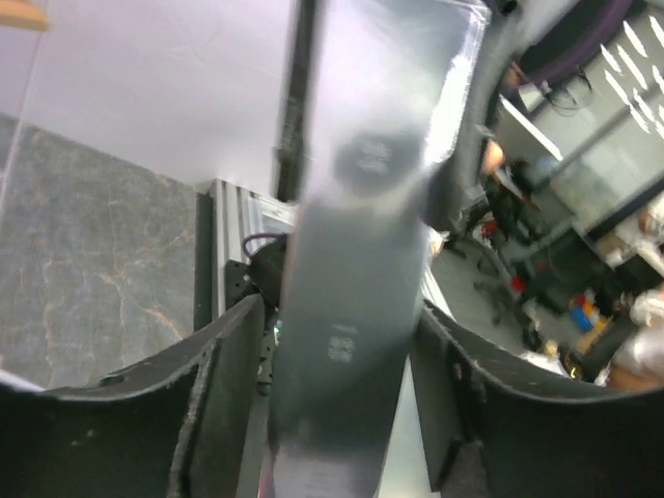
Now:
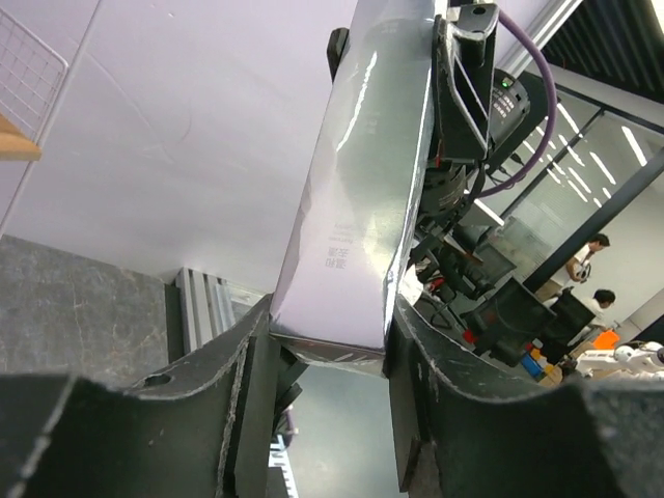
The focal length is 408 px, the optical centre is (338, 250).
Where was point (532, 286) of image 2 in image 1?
[592, 236]
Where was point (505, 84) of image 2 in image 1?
out of view
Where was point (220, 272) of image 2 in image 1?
[253, 186]
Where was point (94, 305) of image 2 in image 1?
[128, 204]
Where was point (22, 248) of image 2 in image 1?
[63, 146]
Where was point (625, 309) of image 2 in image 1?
out of view
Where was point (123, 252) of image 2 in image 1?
[159, 158]
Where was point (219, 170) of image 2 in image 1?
[250, 76]
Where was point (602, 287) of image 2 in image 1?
out of view
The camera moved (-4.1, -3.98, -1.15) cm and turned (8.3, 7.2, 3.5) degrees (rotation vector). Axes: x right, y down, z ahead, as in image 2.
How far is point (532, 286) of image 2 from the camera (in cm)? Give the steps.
Match in image 1: (592, 236)
Lens distortion: small
Corrected for the turn = (592, 236) rotated by (-8.3, -7.2, -3.5) degrees = (527, 281)
Shift in x = 527 - 532 = -5 px, too small to triangulate
Depth ~ 402.0 cm
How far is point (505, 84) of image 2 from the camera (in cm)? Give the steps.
Match in image 1: out of view, so can't triangulate
Depth ~ 31.7 cm
